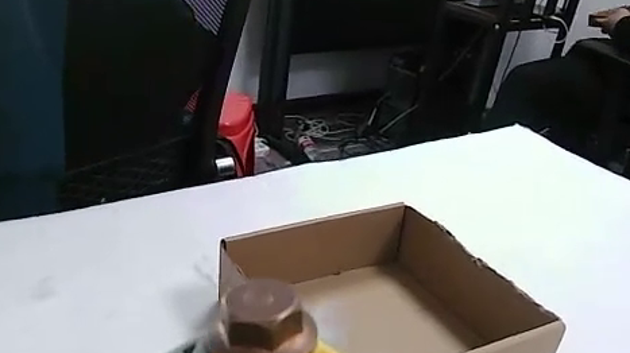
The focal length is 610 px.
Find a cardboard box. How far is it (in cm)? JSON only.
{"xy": [394, 293], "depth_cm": 42.3}
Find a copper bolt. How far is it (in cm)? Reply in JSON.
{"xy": [266, 333], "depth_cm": 10.8}
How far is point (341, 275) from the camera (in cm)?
43.7
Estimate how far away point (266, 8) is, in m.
2.334
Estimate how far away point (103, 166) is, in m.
0.707
